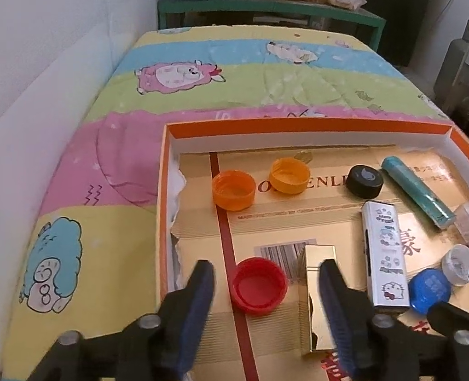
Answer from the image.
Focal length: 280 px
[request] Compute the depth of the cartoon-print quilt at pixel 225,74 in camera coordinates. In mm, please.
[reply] 350 mm
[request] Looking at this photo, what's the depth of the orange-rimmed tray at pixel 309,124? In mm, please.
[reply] 226 mm
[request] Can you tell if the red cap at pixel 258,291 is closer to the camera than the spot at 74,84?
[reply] yes
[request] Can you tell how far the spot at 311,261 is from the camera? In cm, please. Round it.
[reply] 14 cm
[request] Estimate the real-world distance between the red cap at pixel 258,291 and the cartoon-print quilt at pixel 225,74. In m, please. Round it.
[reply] 0.29 m
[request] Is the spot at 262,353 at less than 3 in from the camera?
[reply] no
